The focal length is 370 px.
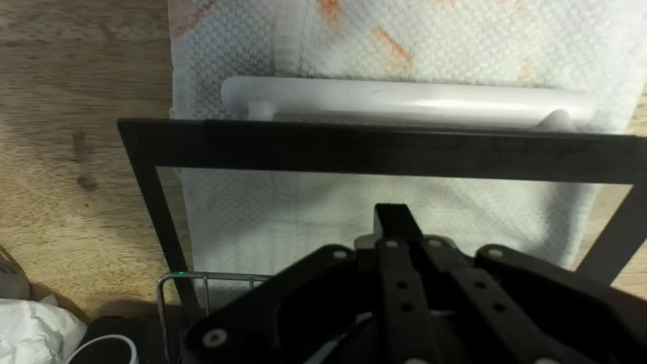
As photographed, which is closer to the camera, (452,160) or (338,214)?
(452,160)

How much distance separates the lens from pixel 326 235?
26.4 cm

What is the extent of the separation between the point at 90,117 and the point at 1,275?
0.531ft

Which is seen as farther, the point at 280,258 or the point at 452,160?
the point at 280,258

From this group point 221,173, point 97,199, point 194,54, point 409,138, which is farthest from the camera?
point 97,199

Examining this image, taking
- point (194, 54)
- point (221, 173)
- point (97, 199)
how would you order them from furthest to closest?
point (97, 199)
point (221, 173)
point (194, 54)

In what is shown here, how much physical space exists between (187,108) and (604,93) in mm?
246

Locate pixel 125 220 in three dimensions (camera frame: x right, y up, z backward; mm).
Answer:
(-146, -27, -271)

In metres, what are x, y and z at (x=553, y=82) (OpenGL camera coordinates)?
(0.131, 0.058, -0.214)

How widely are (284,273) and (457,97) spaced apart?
5.46 inches

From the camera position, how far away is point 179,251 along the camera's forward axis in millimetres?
227

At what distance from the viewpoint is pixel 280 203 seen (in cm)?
25.3

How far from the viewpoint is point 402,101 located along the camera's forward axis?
7.68 inches

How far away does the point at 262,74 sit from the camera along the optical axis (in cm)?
21.6

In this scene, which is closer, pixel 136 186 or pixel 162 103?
pixel 162 103

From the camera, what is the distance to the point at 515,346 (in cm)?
7.4

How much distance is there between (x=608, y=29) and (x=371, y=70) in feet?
0.422

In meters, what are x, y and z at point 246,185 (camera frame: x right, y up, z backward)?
(-0.053, -0.001, -0.247)

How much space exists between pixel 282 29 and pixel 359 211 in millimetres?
124

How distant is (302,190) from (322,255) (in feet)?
0.425

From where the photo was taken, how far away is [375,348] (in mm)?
84

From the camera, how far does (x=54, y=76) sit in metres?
0.224

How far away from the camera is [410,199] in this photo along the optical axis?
249 millimetres
